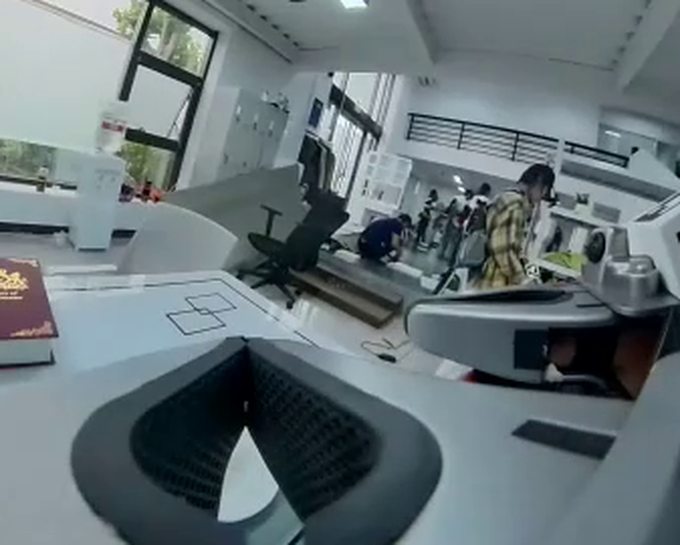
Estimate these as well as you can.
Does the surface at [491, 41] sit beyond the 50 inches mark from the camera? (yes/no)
yes
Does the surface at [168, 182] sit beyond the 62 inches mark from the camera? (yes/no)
yes
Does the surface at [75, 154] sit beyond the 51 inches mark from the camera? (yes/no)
yes
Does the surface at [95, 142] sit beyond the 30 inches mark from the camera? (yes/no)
yes
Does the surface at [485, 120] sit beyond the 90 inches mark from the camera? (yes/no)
yes
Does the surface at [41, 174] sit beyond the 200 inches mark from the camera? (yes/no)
no
